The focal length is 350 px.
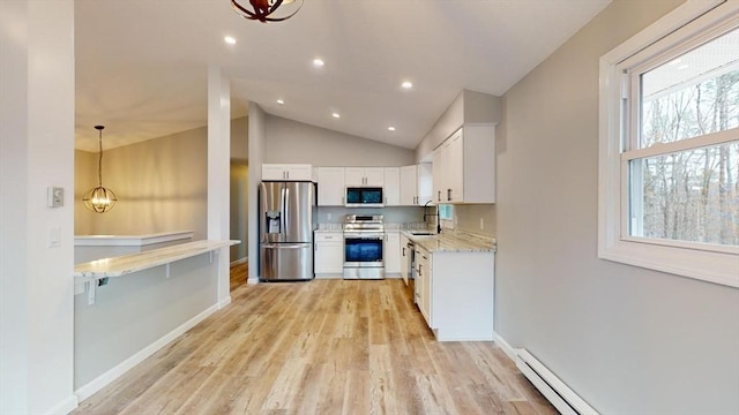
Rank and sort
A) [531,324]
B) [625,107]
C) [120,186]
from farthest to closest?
[120,186]
[531,324]
[625,107]

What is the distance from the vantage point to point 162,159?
293 inches

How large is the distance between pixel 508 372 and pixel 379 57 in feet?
9.51

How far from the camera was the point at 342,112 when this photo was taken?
17.9 ft

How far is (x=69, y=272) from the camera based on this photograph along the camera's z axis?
2207 mm

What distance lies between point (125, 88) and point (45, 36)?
3.24m

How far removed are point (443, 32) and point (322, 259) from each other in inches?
182

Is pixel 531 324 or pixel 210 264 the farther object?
pixel 210 264

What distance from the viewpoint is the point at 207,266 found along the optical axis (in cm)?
422

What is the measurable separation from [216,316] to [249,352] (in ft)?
4.23

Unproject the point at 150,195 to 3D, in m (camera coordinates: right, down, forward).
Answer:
(-4.68, -0.26, 7.52)

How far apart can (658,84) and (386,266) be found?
5059 millimetres

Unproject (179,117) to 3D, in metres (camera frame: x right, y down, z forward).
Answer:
(-3.43, -1.64, 6.34)

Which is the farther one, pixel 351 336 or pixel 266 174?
pixel 266 174

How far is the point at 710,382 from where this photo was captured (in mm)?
1328

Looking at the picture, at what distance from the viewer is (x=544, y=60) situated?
255 cm

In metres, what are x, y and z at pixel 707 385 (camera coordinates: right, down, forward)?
(1.29, 0.68, 1.34)

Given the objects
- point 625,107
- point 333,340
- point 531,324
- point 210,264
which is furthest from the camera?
point 210,264

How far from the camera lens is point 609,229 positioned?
187 centimetres

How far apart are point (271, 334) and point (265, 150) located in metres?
4.03

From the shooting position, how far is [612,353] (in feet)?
6.02

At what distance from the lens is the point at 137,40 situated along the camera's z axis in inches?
145
